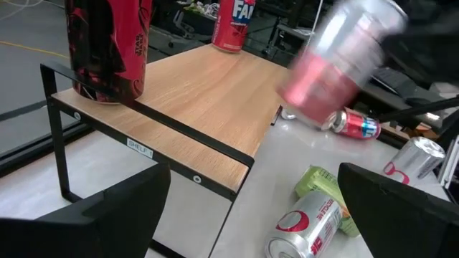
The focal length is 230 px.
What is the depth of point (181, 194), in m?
0.349
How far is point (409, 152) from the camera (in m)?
0.479
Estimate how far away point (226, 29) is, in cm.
45.8
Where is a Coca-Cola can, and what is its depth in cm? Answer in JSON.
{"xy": [337, 63], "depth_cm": 19.6}
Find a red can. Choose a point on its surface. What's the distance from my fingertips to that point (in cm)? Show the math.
Where the fingertips would meet: pixel (253, 172), depth ~ 11.0 cm
Red can: pixel (232, 39), depth ~ 46.7 cm
Ahead = object depth - fingertip depth = 46.7 - 11.0 = 35.7 cm
Right of the fingertips ~ -0.9 cm
Down from the fingertips ~ -20.5 cm
Straight-line distance = sqrt(ahead**2 + right**2 + down**2) = sqrt(35.7**2 + (-0.9)**2 + (-20.5)**2) = 41.2 cm
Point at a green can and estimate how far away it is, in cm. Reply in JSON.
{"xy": [318, 179], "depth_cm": 37.6}
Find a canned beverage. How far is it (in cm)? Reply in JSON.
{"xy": [419, 156], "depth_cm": 46.2}
